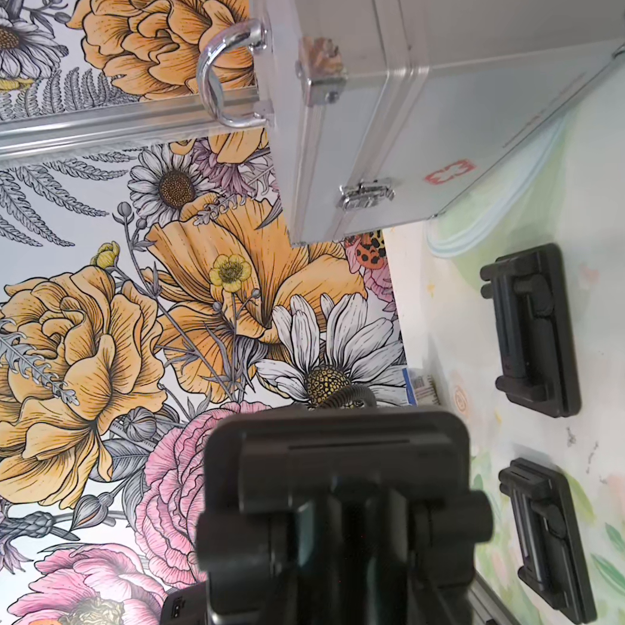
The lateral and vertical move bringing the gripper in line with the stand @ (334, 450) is 4 millimetres to the left and 31 millimetres up.
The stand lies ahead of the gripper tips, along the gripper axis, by 7 millimetres.
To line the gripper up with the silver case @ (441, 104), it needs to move 41 millimetres to the right.
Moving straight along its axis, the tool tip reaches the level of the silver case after 160 millimetres.
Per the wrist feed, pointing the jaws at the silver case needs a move up.
